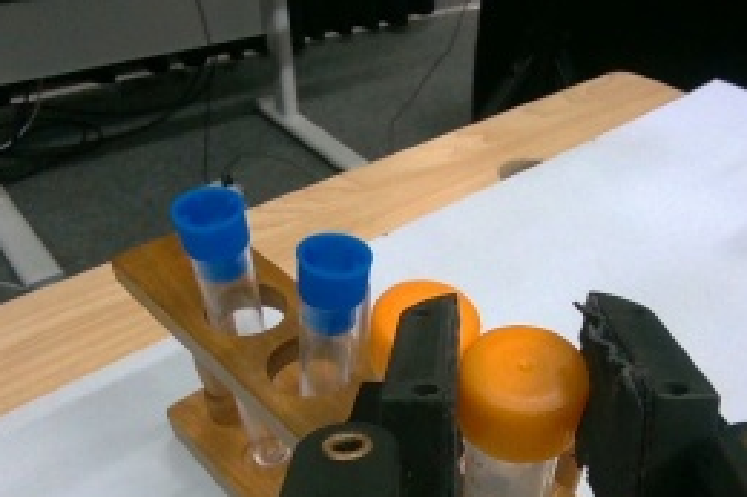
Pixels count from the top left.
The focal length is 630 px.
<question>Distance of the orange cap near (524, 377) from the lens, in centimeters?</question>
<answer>8.9 centimeters</answer>
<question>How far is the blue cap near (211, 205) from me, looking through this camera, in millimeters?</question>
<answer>148 millimeters</answer>
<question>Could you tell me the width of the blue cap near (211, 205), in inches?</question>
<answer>0.6 inches</answer>
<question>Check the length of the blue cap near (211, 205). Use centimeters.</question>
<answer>2.2 centimeters</answer>
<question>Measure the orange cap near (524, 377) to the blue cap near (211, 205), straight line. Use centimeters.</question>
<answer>9.8 centimeters</answer>
